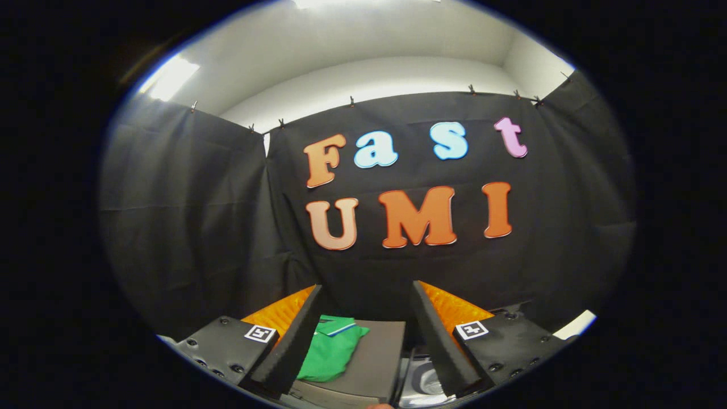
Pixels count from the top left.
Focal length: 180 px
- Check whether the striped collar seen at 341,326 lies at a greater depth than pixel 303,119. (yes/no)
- no
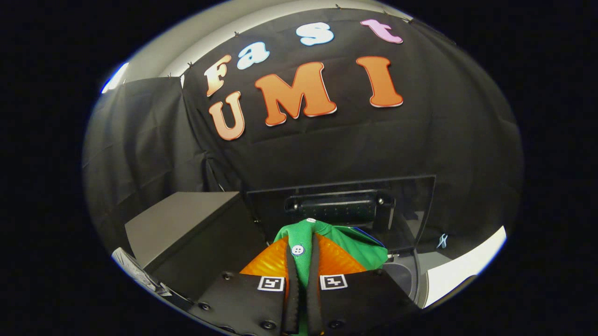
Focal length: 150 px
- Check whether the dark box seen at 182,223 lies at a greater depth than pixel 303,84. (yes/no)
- no
